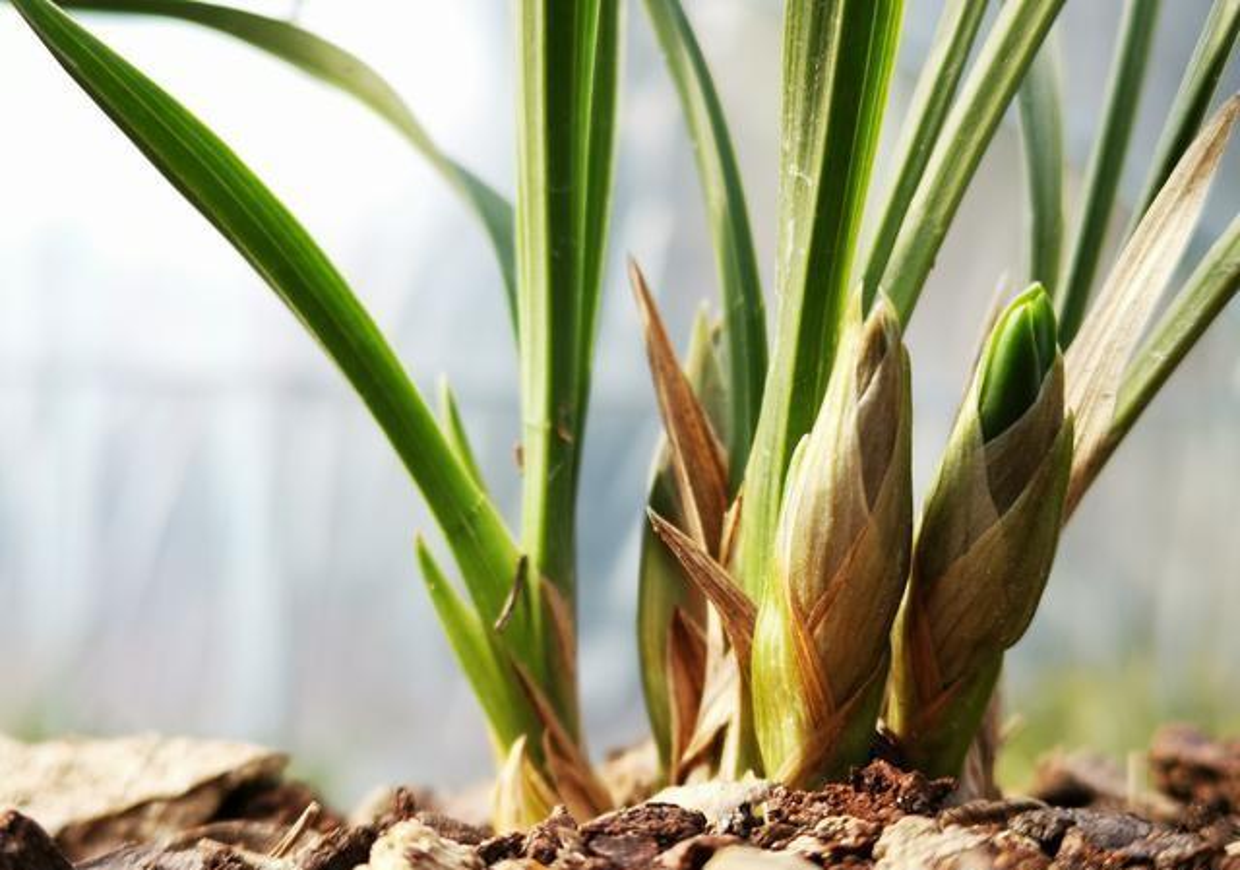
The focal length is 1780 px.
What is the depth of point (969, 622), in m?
0.22
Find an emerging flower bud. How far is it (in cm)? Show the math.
Pixel: (837, 566)
Opposite edges: (799, 783), (880, 299)
Apparent size = sqrt((880 - 799)^2 + (783 - 299)^2) = 491 px
True size: about 5.8 cm
Depth = focal length * true size / apparent size = 1780 * 5.8 / 491 = 21.0 cm
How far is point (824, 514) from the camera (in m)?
0.21
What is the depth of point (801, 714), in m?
0.22
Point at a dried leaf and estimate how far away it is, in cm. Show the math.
Pixel: (684, 431)
Opposite edges: (630, 260), (715, 551)
Apparent size = sqrt((715 - 630)^2 + (551 - 260)^2) = 303 px
True size: about 4.3 cm
Depth = focal length * true size / apparent size = 1780 * 4.3 / 303 = 25.3 cm
